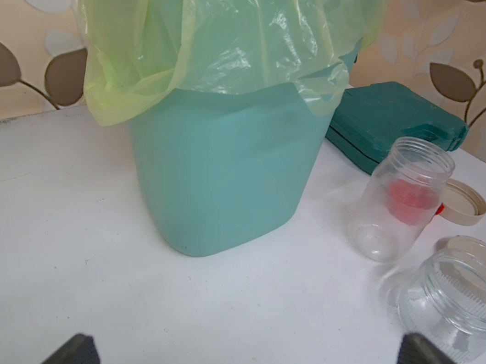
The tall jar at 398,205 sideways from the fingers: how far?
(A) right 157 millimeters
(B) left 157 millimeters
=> (A) right 157 millimeters
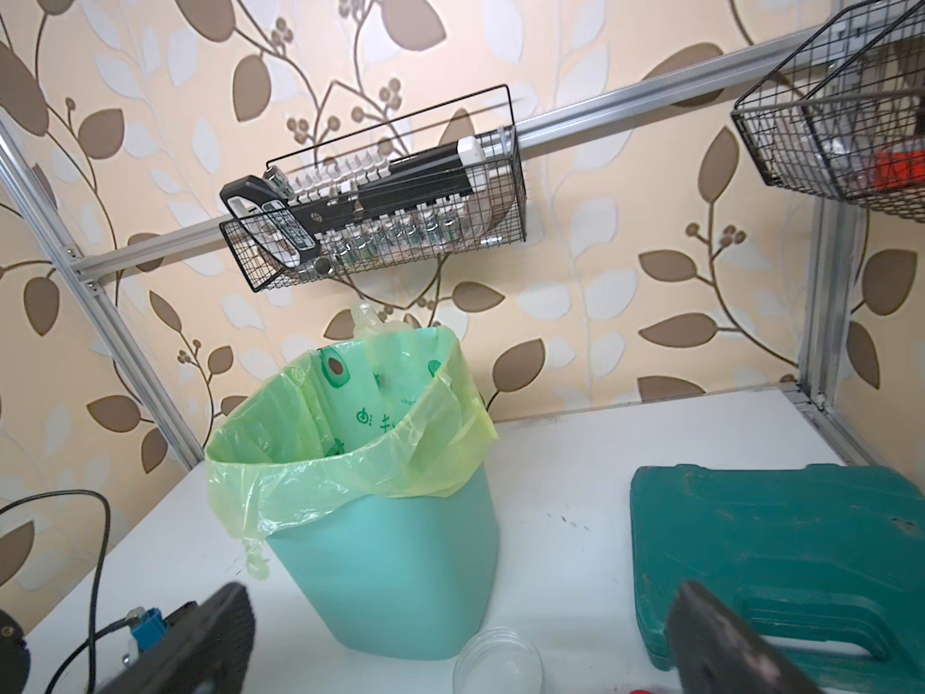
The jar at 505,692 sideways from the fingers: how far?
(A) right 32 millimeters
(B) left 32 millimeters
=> (A) right 32 millimeters
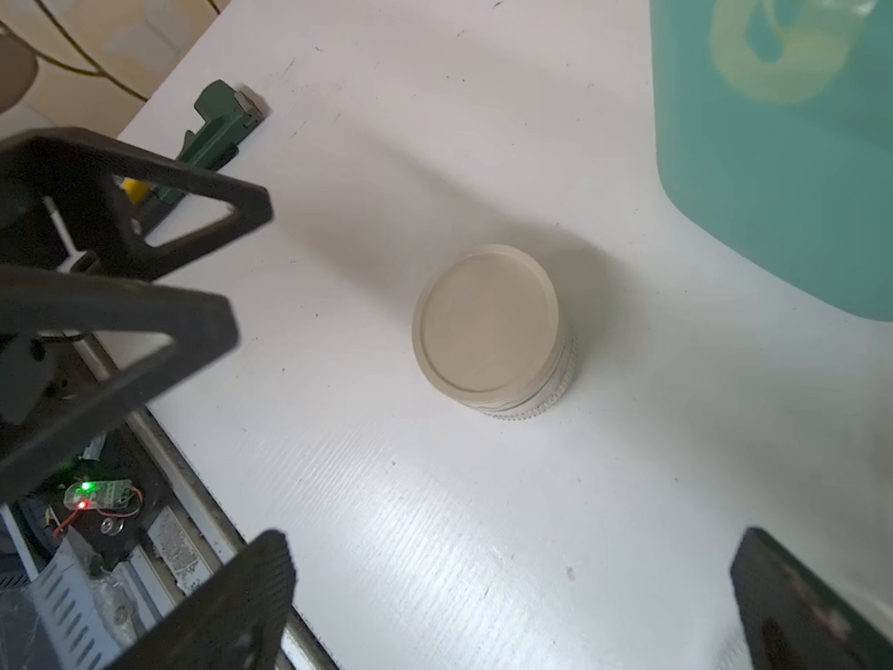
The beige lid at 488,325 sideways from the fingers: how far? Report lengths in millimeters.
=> Left 10 millimeters
